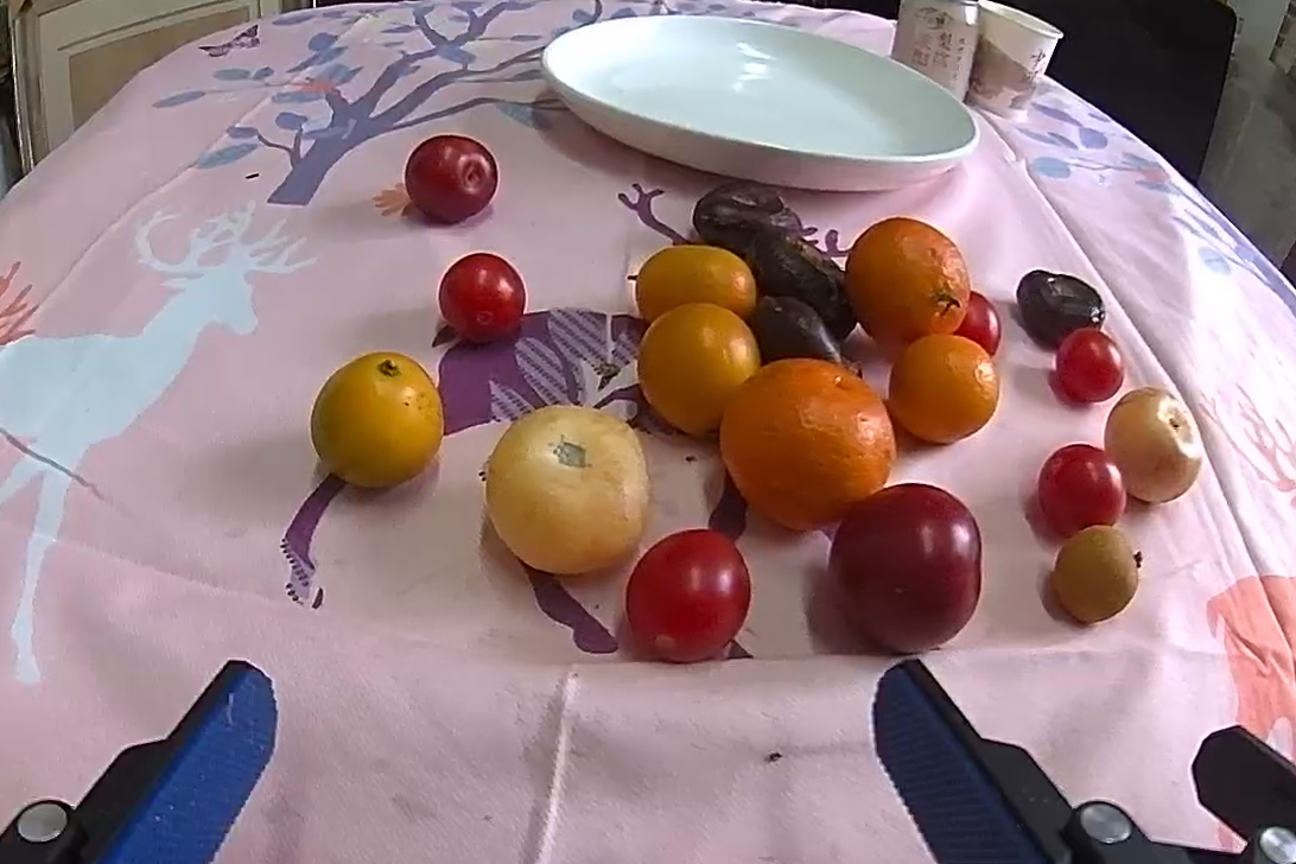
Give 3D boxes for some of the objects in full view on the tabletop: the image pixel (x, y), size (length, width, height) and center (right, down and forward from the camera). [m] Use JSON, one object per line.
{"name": "red tomato", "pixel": [687, 597], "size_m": [0.028, 0.024, 0.022], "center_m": [0.010, 0.040, 0.165]}
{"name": "pale yellow round fruit", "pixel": [567, 491], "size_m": [0.037, 0.034, 0.027], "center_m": [-0.020, 0.018, 0.177]}
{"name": "pale yellow round fruit", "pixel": [378, 421], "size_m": [0.035, 0.023, 0.032], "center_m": [-0.072, 0.000, 0.185]}

